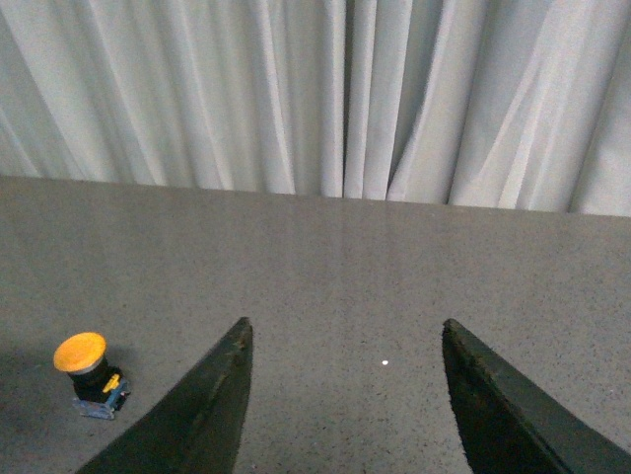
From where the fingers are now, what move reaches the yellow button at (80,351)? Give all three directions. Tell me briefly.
Travel 7.8 inches to the left, 6.4 inches down and 5.9 inches forward.
